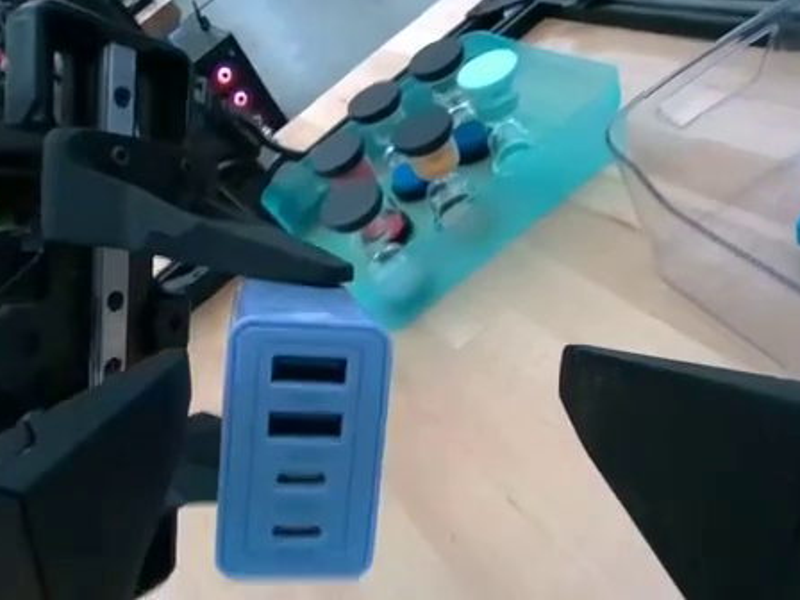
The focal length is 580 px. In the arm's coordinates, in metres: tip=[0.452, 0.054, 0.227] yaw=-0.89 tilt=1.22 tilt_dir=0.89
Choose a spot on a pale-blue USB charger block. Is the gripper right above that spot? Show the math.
Pale-blue USB charger block: pixel (304, 425)
Spot straight below the gripper: (383, 373)
Offset right in the picture ≈ -0.011 m
Offset up in the picture ≈ -0.013 m
Picture right, in the arm's axes = (cos(yaw), sin(yaw)) = (cos(-0.89), sin(-0.89)) = (0.629, -0.777)
Picture up, in the arm's axes = (-sin(yaw), cos(yaw)) = (0.777, 0.629)
Move = offset right × picture right + offset up × picture up = -0.011 × (0.629, -0.777) + (-0.013) × (0.777, 0.629) = (-0.017, 0.000) m
New position = tip + move = (0.452, 0.054) + (-0.017, 0.000) = (0.435, 0.054) m
Distance to move = √((-0.017)² + 0.000²) = 0.017 m
Lined up (within 0.02 m)? 0.017 < 0.02, so yes
